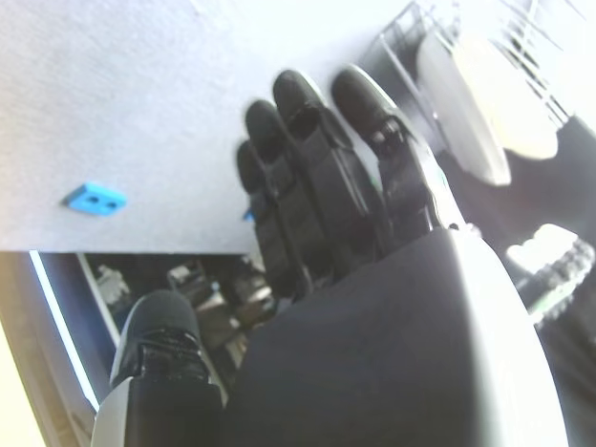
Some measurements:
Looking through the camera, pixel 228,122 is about 0.31 metres away.
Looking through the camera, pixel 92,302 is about 0.56 metres away.
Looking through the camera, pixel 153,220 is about 0.38 metres away.
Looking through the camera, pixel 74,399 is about 0.44 metres away.
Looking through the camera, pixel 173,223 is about 0.41 metres away.
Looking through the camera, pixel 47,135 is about 0.22 metres away.
